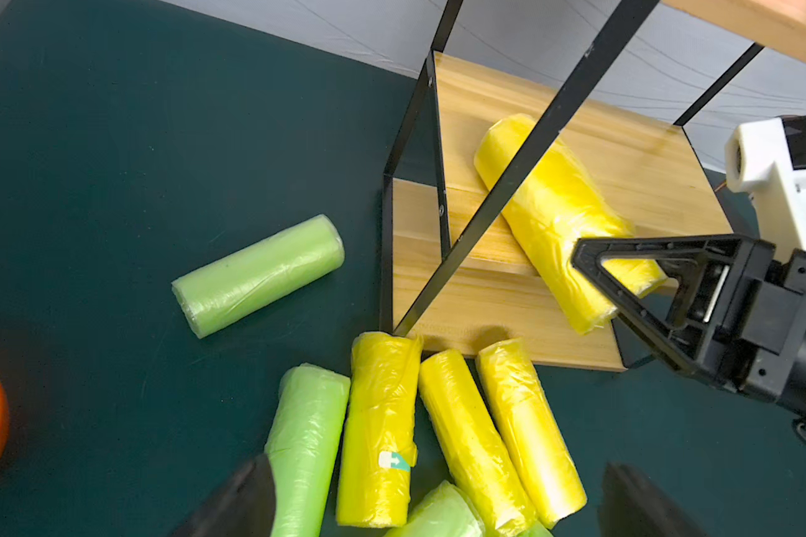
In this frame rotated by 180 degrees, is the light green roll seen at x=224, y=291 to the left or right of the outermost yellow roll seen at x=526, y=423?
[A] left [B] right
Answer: [B]
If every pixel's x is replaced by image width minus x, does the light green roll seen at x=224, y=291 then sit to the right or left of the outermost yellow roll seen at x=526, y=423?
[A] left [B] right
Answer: [B]
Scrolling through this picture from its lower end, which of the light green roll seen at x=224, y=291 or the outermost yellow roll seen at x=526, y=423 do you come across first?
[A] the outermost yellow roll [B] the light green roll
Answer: [A]
